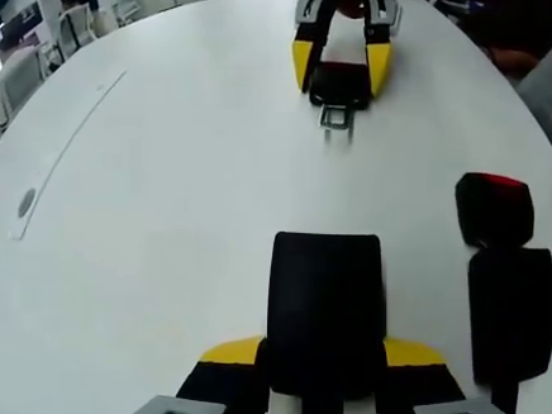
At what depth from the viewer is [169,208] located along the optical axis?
18.2 cm

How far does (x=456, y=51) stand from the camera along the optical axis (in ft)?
0.88

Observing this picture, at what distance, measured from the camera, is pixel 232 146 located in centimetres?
20.5

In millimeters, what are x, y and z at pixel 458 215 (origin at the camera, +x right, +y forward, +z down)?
(115, 141, 5)

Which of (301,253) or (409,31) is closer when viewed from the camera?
(301,253)

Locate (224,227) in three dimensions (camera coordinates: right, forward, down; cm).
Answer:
(-3.3, 16.7, 1.3)

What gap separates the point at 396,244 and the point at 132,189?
20.2 cm

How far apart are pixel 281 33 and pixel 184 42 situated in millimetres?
171

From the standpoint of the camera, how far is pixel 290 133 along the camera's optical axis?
20.3 centimetres

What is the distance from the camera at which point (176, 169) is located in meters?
0.20

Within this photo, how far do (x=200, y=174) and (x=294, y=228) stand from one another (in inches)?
3.35

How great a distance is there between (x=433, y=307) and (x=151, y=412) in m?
0.14

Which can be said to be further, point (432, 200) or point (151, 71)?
point (151, 71)

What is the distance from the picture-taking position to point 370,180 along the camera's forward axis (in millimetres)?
170

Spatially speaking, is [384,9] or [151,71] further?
[151,71]

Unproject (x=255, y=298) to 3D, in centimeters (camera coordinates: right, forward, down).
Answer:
(-1.2, 14.0, 4.9)

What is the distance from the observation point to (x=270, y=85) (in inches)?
9.70

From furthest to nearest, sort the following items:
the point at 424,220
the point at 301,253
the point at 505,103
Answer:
the point at 505,103 → the point at 424,220 → the point at 301,253

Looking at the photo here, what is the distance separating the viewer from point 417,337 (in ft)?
0.37

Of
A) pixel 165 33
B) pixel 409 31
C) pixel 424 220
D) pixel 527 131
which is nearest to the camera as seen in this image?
pixel 424 220

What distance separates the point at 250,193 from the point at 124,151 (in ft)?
0.49

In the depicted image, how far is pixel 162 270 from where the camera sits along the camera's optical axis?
0.516ft

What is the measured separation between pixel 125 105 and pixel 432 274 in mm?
358
